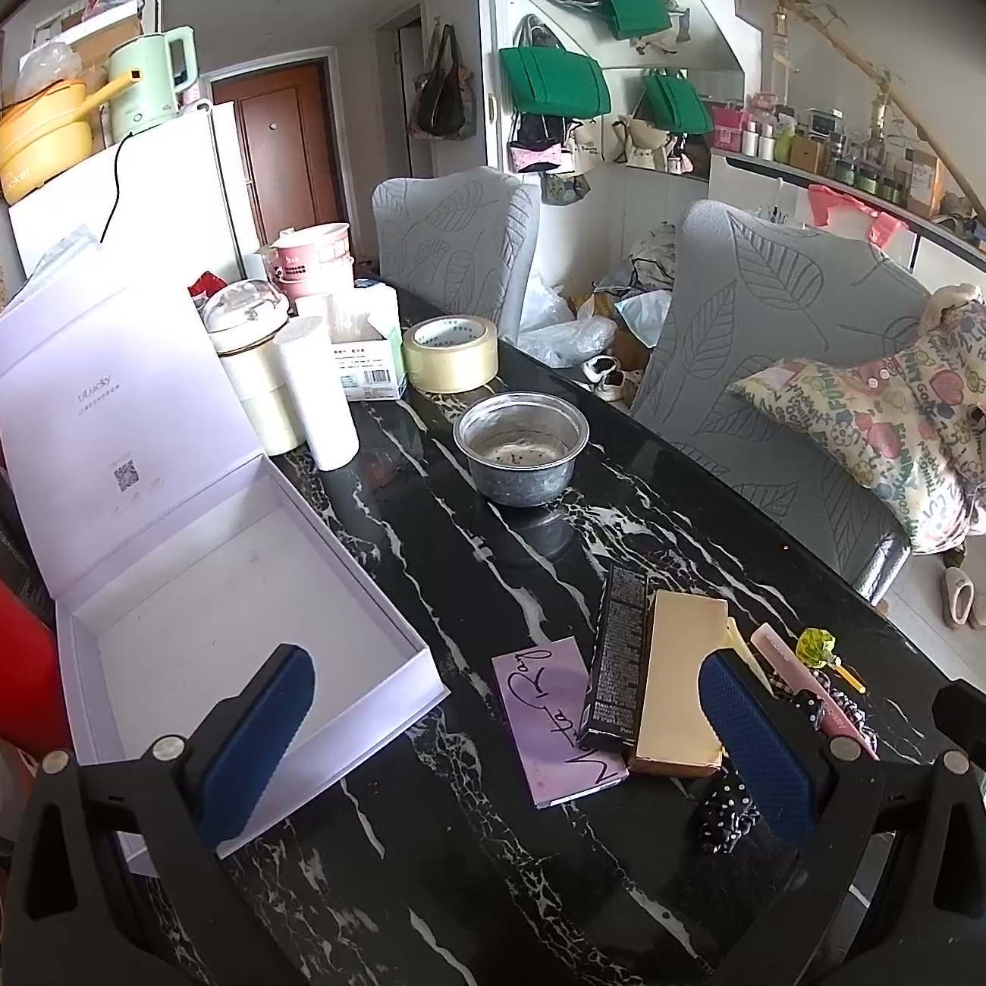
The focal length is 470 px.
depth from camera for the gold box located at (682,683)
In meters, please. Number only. 0.216
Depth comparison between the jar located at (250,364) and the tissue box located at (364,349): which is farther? tissue box
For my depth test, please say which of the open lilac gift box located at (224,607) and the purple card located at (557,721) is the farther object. open lilac gift box
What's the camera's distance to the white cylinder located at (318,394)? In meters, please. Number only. 0.353
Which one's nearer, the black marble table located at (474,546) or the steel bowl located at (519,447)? black marble table
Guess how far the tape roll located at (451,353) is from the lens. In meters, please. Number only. 0.449
